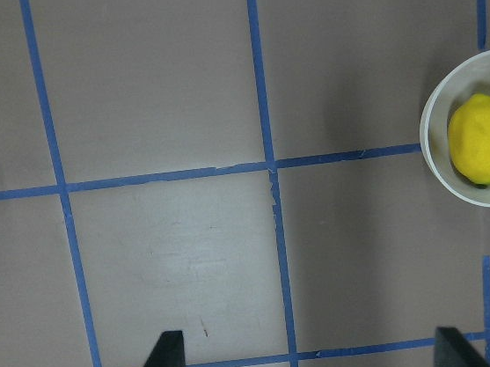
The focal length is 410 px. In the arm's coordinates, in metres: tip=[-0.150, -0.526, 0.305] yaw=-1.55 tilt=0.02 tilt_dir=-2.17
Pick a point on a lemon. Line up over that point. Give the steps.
Lemon: at (483, 139)
Spot straight below the gripper: (283, 207)
Error right in the image ~ 0.197 m
Error up in the image ~ 0.073 m
Image right, in the arm's axes = (cos(yaw), sin(yaw)) = (cos(-1.55), sin(-1.55)) = (0.021, -1.000)
Image up, in the arm's axes = (-sin(yaw), cos(yaw)) = (1.000, 0.021)
Move = error right * image right + error up * image up = 0.197 * (0.021, -1.000) + 0.073 * (1.000, 0.021) = (0.077, -0.195) m
Target = tip + move = (-0.150, -0.526) + (0.077, -0.195) = (-0.073, -0.721) m
Distance to move = sqrt(0.077**2 + (-0.195)**2) = 0.210 m
Lined up to begin with (within 0.02 m)? 0.210 >= 0.02, so no
